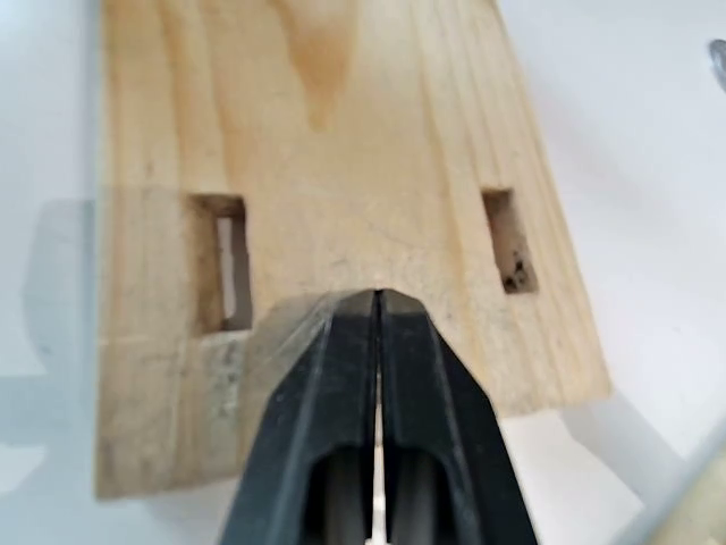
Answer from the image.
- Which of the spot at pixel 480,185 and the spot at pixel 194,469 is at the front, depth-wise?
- The spot at pixel 194,469 is nearer the lens.
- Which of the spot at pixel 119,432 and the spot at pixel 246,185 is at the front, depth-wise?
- The spot at pixel 119,432 is nearer the lens.
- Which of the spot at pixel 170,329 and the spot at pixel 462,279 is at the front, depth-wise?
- The spot at pixel 170,329 is nearer the lens.
